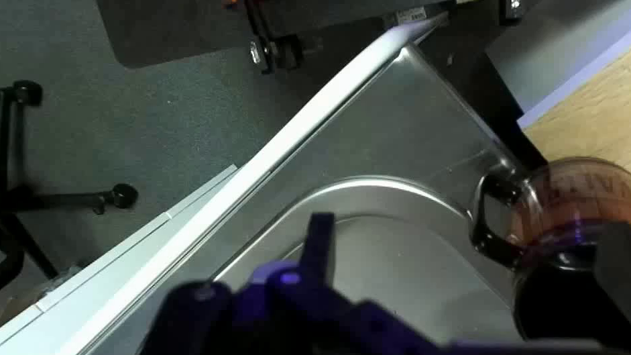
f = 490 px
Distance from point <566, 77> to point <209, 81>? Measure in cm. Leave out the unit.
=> 104.9
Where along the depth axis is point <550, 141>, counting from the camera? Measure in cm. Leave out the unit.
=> 30.6
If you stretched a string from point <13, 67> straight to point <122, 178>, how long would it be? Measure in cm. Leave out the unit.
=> 40.3
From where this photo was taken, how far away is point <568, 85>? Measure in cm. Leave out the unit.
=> 30.0
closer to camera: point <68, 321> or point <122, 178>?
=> point <68, 321>
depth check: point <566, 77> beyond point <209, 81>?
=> No
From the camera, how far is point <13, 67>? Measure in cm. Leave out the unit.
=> 141.5
